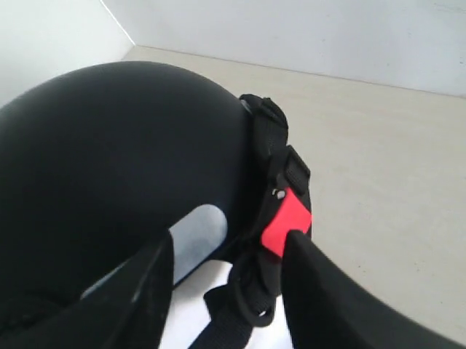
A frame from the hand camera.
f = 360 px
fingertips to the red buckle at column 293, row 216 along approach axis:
37 mm
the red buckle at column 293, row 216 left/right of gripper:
right
